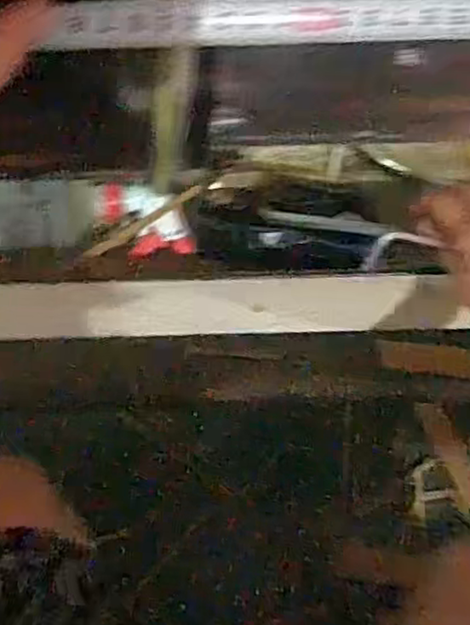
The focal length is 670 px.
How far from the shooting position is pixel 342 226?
1.890ft

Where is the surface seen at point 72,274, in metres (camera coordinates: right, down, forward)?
(-0.143, -0.034, 0.573)

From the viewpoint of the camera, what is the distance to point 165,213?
0.56 metres

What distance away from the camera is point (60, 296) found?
586 millimetres

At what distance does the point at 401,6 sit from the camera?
227mm

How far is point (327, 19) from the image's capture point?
22.4cm

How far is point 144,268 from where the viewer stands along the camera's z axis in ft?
1.89

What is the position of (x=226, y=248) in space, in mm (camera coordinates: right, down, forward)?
(-8, -58, 594)

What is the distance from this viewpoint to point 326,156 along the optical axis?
638 mm

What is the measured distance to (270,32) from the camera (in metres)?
0.22

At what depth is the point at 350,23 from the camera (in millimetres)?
226
